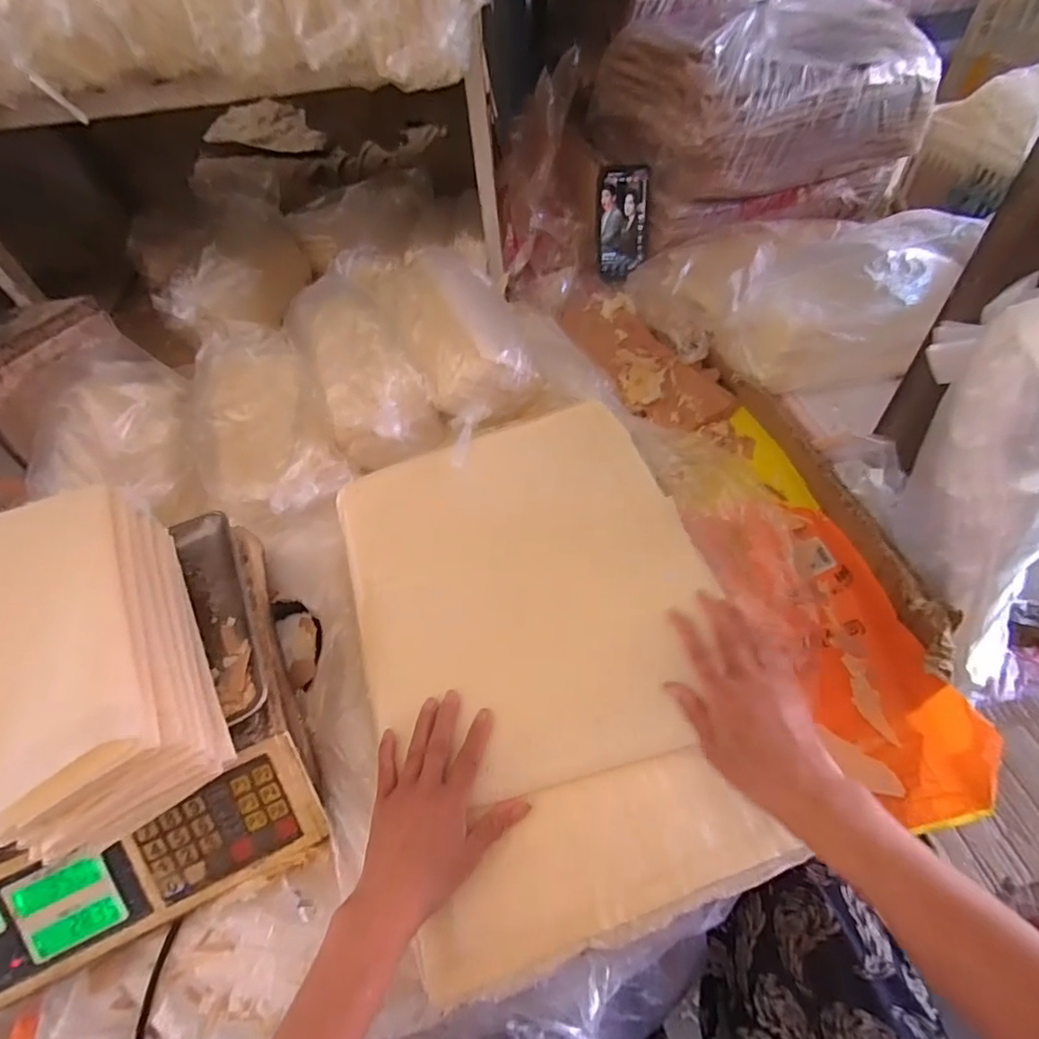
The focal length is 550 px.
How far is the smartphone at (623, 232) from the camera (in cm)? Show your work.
Opposite edges: (624, 167), (620, 282)
True size across the view: about 17.8 cm
Size in the image = sqrt((624 - 620)^2 + (282 - 167)^2) = 115 px
Depth = focal length * true size / size in the image = 550 * 17.8 / 115 = 85.1 cm
